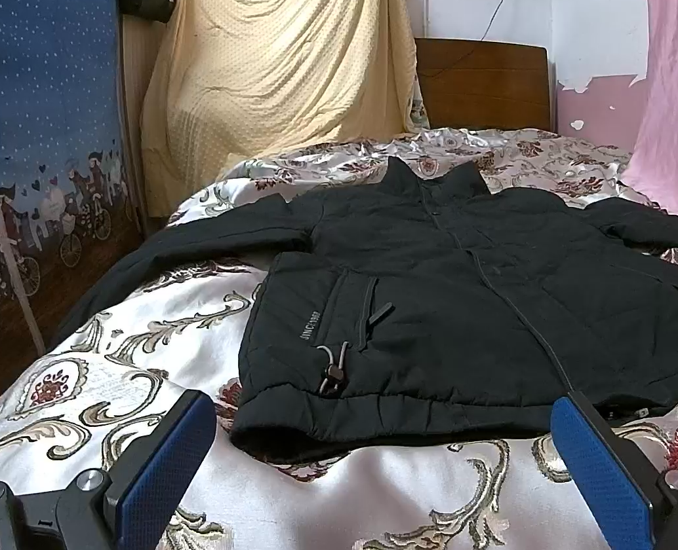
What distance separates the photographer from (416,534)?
0.137 meters

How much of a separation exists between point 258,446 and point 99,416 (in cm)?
10.4

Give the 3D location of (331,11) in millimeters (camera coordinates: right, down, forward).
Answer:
(-64, -1141, 1483)

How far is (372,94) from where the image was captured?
1.623 meters

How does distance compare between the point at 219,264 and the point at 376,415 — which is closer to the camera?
the point at 376,415

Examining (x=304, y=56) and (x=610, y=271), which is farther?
(x=304, y=56)

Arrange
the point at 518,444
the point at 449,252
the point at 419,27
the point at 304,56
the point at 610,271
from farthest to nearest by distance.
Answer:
the point at 419,27, the point at 304,56, the point at 449,252, the point at 610,271, the point at 518,444

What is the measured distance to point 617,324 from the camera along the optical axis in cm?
30.1

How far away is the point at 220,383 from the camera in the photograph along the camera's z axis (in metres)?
0.290

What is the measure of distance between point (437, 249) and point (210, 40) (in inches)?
60.05

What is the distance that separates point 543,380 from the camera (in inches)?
9.80

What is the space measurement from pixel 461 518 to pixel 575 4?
2.205m

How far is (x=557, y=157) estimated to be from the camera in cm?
117.7

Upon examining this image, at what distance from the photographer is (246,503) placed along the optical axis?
0.151 m

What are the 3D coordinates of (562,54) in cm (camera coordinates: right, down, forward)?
(113.7, -117.6, 164.7)

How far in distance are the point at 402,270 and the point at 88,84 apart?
3.755ft

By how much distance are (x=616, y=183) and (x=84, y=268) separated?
1.456m

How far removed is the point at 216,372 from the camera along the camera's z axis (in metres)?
0.300

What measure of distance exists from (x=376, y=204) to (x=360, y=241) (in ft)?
0.544

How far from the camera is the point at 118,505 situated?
6.3 centimetres

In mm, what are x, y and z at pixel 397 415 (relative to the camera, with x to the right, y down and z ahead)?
(32, 78, 214)

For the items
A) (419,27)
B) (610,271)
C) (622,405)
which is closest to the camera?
(622,405)

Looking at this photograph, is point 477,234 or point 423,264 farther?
point 477,234
